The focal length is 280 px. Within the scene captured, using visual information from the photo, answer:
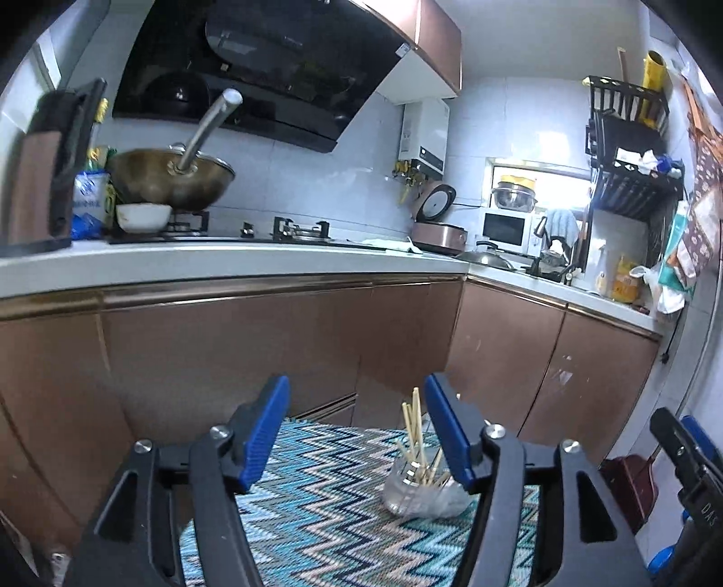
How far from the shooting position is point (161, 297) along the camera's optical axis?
327 mm

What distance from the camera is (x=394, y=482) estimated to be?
0.329 m

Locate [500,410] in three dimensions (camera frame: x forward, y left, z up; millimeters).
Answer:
(1027, -618, -458)

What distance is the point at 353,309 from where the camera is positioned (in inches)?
25.45

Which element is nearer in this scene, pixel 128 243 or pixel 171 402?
pixel 128 243

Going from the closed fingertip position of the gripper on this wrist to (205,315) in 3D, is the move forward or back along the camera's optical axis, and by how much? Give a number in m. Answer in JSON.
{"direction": "forward", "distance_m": 0.260}

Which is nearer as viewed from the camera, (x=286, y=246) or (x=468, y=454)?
(x=468, y=454)

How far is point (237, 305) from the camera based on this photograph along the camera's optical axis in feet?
1.405

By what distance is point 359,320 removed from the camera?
674mm

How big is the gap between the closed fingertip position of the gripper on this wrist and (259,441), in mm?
60

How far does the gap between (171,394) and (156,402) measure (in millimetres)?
33

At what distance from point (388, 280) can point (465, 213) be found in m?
1.189

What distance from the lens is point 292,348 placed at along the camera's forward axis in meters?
0.544

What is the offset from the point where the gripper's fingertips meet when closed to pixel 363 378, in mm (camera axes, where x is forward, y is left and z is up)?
(633, -18, -174)

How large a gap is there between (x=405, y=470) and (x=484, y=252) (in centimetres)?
105.5

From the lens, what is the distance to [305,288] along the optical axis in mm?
526

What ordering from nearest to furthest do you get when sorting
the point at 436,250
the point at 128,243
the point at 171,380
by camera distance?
the point at 128,243 → the point at 171,380 → the point at 436,250

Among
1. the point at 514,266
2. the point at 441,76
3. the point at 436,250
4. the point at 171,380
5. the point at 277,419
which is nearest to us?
the point at 277,419

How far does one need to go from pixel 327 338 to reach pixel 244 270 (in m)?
0.260

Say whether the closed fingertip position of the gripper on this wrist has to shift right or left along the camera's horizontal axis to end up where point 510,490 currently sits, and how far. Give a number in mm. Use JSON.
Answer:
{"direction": "right", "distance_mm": 42}

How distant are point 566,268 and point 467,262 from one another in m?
0.557

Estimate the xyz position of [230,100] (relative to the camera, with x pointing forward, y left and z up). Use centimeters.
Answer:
(25.7, 16.4, 26.2)

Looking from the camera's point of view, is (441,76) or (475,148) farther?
(475,148)

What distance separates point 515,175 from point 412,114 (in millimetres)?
741

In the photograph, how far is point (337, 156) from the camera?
116.0 centimetres

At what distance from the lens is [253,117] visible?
2.455 feet

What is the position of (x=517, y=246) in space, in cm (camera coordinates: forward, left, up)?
(136.5, -90.3, 32.7)
